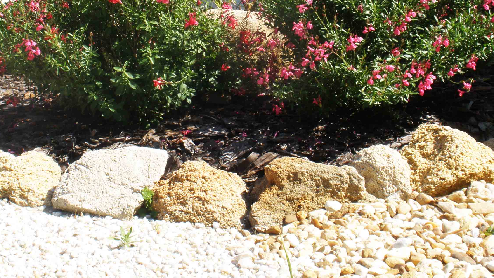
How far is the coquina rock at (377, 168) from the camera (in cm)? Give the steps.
Endpoints: (349, 164), (408, 164)
Real size: about 29.2 cm
Size in pixels = 408 - 349 = 59 px
Focal length: about 640 px
Depth = focal length * real size / size in pixels = 640 * 29.2 / 59 = 316.7 cm
